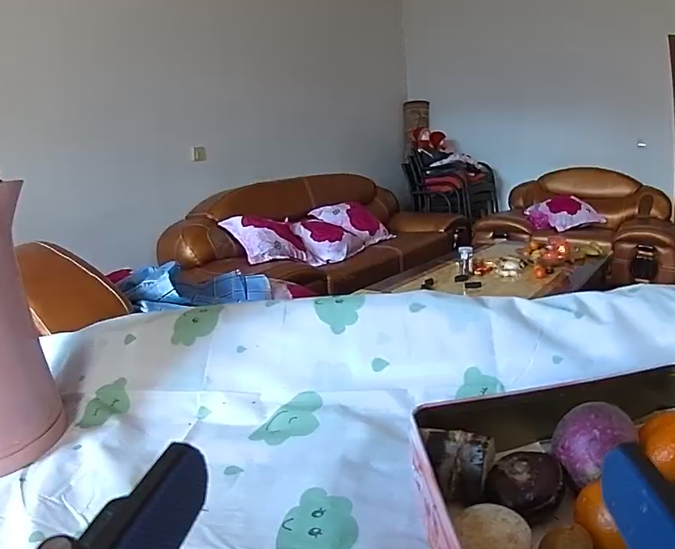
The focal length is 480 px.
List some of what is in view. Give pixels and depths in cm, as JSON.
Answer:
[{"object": "purple round fruit", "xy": [591, 433], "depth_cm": 20.5}, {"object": "table", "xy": [299, 402], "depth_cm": 36.5}]

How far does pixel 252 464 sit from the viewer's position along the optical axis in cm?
29.8

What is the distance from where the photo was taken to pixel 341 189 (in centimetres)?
355.1

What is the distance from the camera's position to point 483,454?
0.742 ft

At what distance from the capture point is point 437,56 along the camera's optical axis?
4.408 m

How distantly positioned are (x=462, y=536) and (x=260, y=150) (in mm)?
3347

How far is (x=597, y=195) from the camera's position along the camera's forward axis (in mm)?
3402

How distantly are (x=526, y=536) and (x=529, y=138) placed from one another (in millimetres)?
4436

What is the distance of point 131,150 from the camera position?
2.552 metres

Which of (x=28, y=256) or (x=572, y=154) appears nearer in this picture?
(x=28, y=256)

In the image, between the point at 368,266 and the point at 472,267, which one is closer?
the point at 472,267

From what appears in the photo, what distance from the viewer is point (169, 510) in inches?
3.35

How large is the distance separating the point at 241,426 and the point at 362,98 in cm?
415.5

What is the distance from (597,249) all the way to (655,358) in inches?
94.98

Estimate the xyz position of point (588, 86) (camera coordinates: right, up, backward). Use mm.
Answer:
(2174, 1733, -3601)

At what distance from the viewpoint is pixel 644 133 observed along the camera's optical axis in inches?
133.72

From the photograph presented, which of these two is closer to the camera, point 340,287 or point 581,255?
point 581,255

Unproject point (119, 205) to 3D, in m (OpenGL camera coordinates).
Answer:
(-1.259, 0.408, -2.528)
